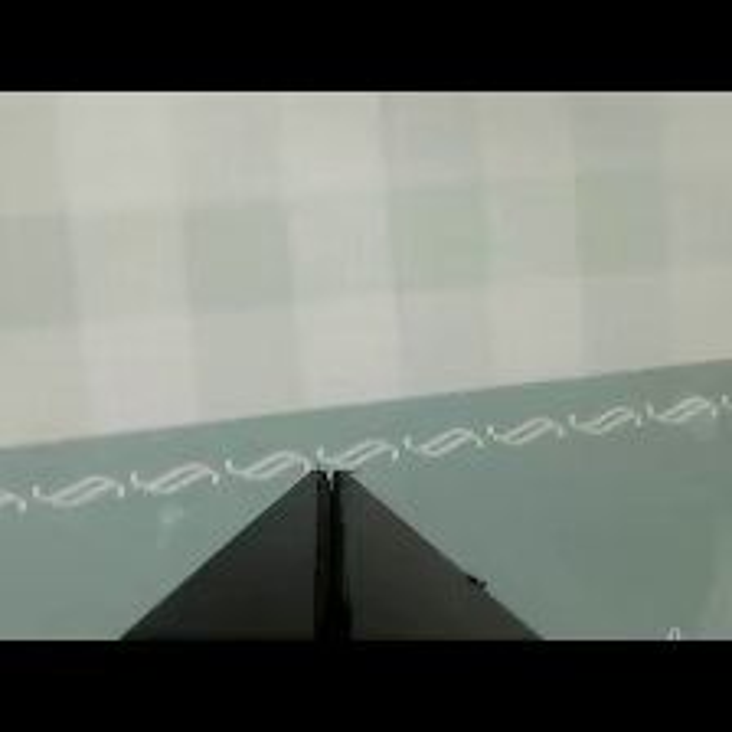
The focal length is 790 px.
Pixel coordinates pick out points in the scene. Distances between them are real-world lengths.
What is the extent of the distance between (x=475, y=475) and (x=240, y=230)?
0.13m

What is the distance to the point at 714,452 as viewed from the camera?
33.4cm

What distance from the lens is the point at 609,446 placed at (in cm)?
32.5

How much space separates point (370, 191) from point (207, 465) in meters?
0.12

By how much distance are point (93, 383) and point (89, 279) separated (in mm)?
38

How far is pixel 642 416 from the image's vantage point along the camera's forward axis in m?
0.33

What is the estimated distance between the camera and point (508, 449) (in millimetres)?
318

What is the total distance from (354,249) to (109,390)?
10.6 centimetres

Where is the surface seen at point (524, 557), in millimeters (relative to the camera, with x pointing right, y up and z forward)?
(75, -73, 320)

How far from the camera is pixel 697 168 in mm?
327

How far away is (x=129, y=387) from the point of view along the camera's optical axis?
29.0 cm

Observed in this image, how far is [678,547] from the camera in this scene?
33.2cm

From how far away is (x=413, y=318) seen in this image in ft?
1.01

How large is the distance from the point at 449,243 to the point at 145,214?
116 mm

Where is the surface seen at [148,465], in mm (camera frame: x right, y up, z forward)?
(-72, -32, 293)

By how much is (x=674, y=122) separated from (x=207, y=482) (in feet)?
0.79

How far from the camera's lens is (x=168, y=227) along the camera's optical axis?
289mm

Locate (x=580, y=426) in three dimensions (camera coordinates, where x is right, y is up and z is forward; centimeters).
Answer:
(9.8, -2.0, 32.2)
